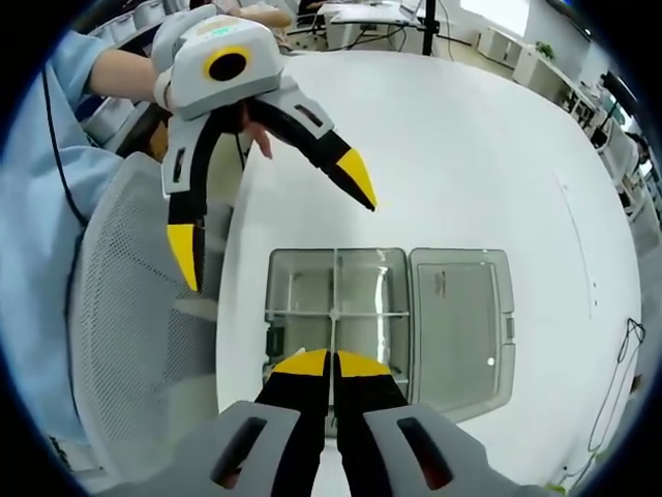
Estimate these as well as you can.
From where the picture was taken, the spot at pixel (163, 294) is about 7.9 inches away.
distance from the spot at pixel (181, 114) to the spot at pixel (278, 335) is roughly 7.6 inches
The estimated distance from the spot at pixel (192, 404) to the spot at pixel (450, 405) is 11.8 inches.
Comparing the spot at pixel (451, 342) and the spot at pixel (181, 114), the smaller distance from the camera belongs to the spot at pixel (181, 114).
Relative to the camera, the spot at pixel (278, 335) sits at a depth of 7.0 inches.
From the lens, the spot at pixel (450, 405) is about 5.5 inches away.
